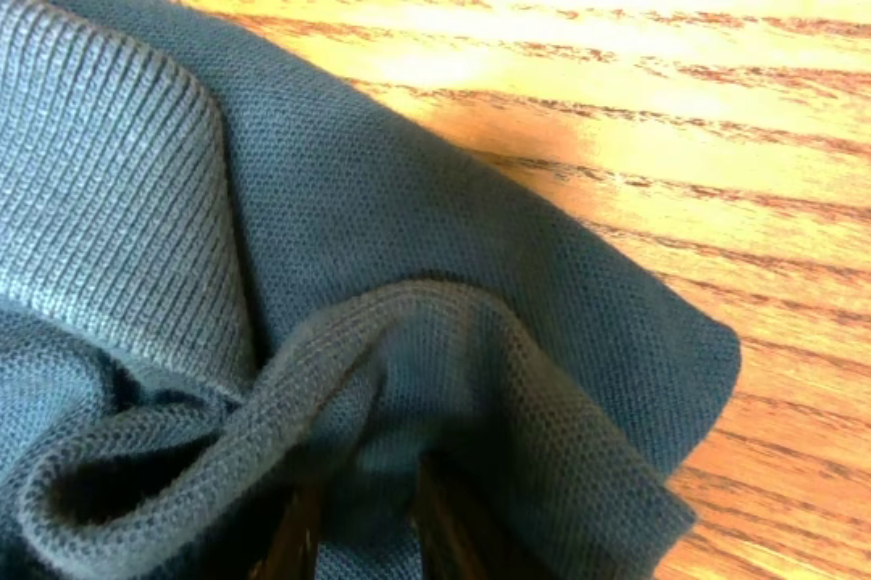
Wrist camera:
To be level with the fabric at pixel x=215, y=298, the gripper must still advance 0.5 cm.
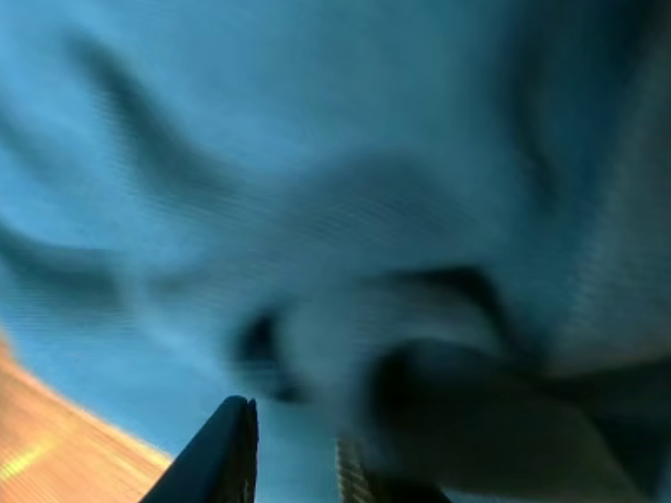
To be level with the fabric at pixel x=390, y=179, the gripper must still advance 4.4 cm.
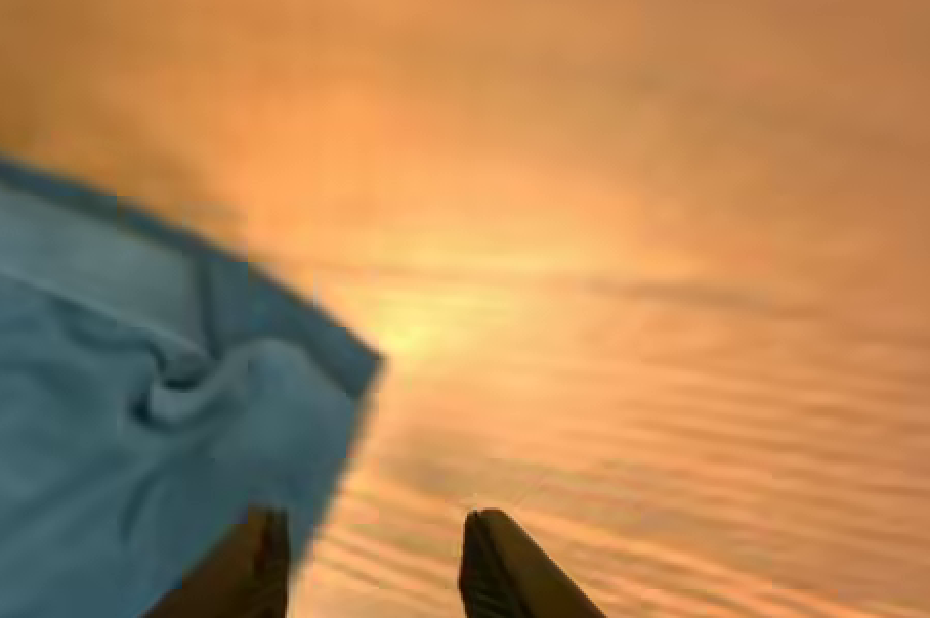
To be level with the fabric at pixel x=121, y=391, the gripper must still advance 19.1 cm.
